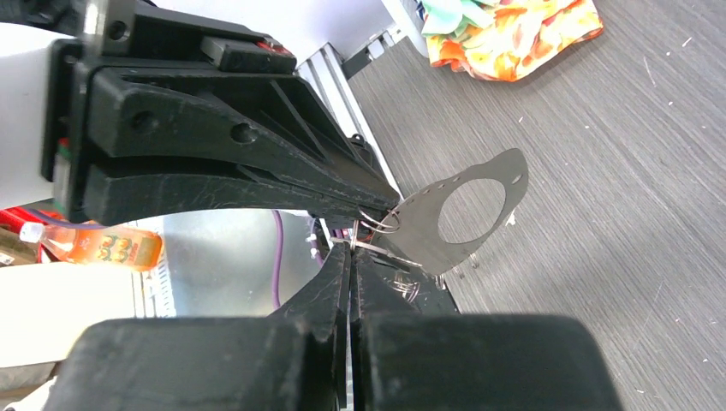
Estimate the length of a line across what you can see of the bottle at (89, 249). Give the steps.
Physical size ≈ 5.5 cm
Opposite edges: (88, 263), (92, 229)
Size in pixels = √((92 - 88)² + (263 - 229)²) = 34 px
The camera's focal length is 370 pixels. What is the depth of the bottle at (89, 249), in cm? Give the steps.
Distance = focal length × physical size / size in pixels = 370 × 5.5 / 34 = 59.9 cm
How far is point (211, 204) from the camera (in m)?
0.143
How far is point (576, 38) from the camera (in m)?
0.401
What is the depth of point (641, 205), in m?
0.358
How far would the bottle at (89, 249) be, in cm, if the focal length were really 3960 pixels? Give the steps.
Distance = focal length × physical size / size in pixels = 3960 × 5.5 / 34 = 640.6 cm
